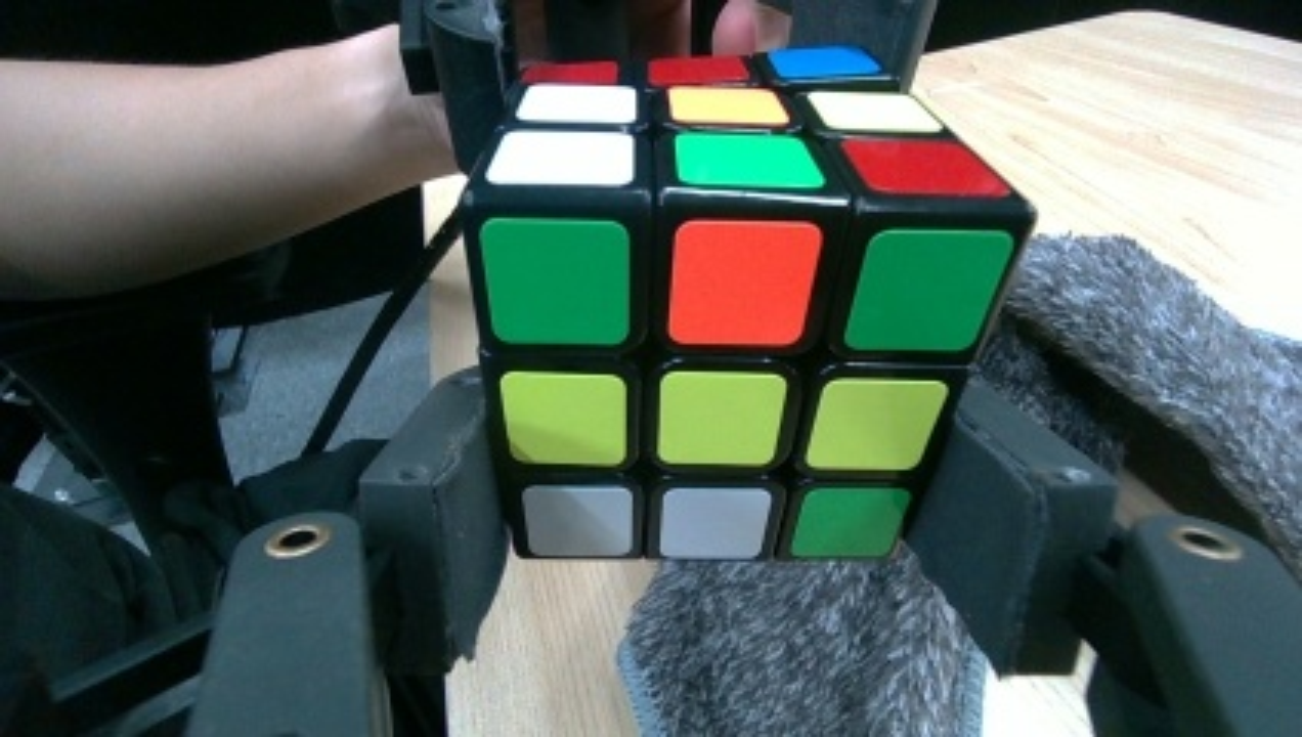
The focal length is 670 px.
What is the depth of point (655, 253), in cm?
6.7
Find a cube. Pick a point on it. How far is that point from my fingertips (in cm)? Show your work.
Where the fingertips would meet: pixel (701, 407), depth ≈ 11.2 cm
Cube: pixel (723, 293), depth ≈ 7.0 cm
Forward = object depth - fingertip depth = 7.0 - 11.2 = -4.2 cm
Right of the fingertips ≈ -0.1 cm
Down from the fingertips ≈ -1.4 cm
Straight-line distance = √(forward² + right² + down²) = √((-4.2)² + (-0.1)² + (-1.4)²) = 4.4 cm
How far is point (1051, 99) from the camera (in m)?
0.433
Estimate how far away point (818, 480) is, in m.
0.087
